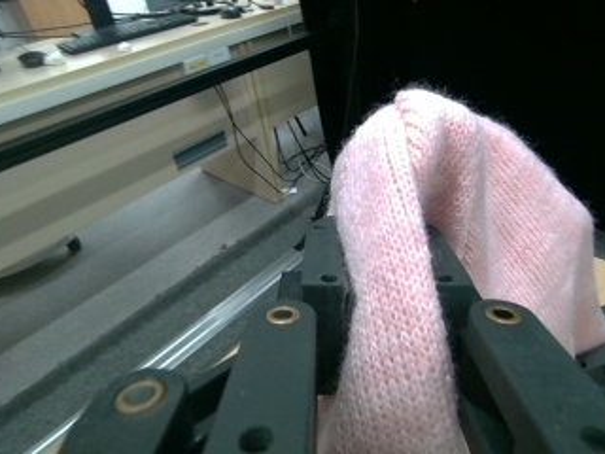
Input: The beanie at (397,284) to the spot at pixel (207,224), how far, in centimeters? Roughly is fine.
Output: I'd say 169 cm.
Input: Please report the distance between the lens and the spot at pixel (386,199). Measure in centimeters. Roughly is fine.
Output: 9 cm, roughly.
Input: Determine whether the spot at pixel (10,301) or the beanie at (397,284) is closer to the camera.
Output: The beanie at (397,284) is closer.
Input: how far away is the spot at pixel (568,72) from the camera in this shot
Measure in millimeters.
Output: About 951 mm.
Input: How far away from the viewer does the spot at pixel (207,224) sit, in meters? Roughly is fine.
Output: Looks like 1.72 m.
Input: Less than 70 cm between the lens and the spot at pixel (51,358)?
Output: No
